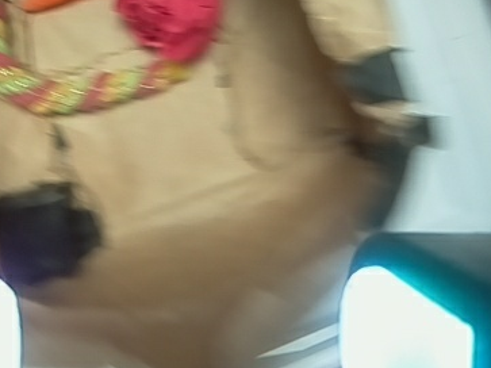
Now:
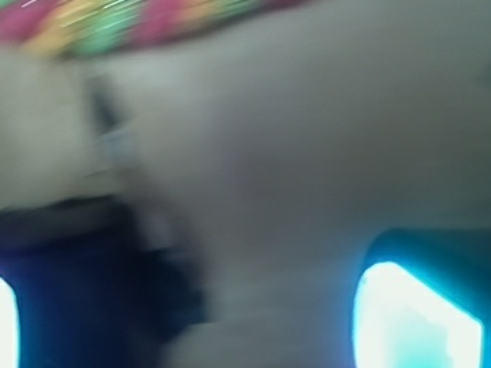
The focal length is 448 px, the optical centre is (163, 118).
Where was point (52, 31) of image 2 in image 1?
[42, 103]
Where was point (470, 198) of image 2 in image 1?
[221, 181]
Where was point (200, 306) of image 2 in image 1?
[100, 238]
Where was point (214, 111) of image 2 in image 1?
[111, 142]
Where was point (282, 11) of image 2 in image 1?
[141, 100]
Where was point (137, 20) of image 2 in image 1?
[81, 99]
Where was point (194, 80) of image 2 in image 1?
[103, 128]
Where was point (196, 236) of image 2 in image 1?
[101, 203]
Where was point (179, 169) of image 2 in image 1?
[94, 169]
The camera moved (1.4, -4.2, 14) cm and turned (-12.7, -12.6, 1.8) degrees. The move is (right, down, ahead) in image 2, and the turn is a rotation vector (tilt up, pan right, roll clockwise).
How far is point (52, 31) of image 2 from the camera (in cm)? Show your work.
Same point in image 1: (42, 103)
Lens distortion: small
Corrected for the turn = (42, 103) rotated by (12.7, 12.6, -1.8) degrees = (140, 5)
Parallax in x = 140 - 52 = 88 px
Pixels from centre = 140 - 163 = -23 px
Depth = (focal length * move right - pixels from centre * move ahead) / parallax = (448 * 1.4 - (-23) * 14) / 88 = (627.2 - (-322)) / 88 = 949.2 / 88 = 10.8 cm
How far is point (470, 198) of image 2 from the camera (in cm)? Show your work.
Same point in image 1: (221, 181)
Lens distortion: too large to triangulate
Estimated depth ~ 10.7 cm
